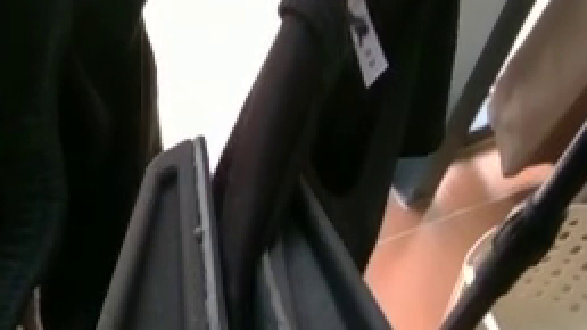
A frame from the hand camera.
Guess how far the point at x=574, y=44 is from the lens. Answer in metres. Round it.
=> 1.29 metres
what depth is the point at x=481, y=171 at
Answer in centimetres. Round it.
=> 166 centimetres
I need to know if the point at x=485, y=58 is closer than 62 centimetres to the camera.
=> no
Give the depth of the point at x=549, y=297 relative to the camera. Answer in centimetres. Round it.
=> 131 centimetres
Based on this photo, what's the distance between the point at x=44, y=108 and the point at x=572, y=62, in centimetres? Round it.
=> 121 centimetres
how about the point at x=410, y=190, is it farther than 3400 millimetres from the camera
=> no
